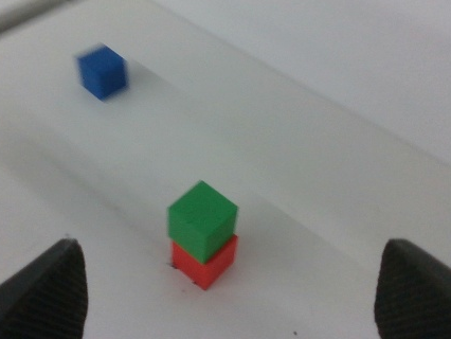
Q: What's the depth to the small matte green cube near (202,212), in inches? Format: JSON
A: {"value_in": 18}
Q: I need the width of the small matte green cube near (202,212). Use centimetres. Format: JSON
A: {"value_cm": 7}
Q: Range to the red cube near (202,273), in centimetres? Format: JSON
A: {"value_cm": 50}
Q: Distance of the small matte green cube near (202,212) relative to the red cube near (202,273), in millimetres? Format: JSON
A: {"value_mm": 78}
